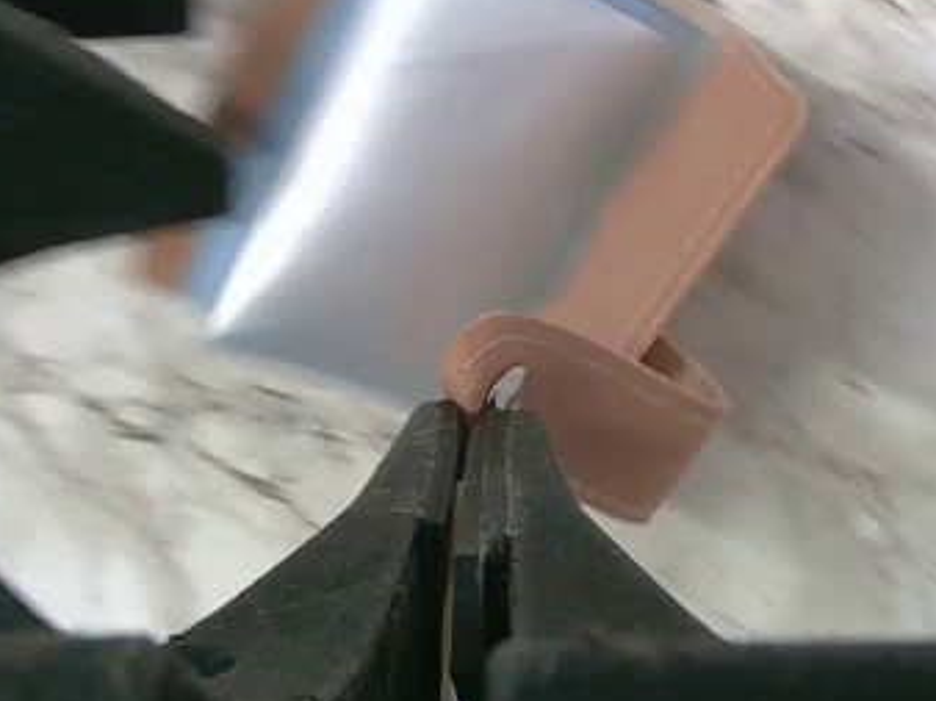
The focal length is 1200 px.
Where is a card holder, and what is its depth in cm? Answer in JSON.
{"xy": [624, 397], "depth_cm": 16.1}
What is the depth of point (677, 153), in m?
0.168
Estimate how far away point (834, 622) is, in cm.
22.9
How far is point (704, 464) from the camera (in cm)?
24.0
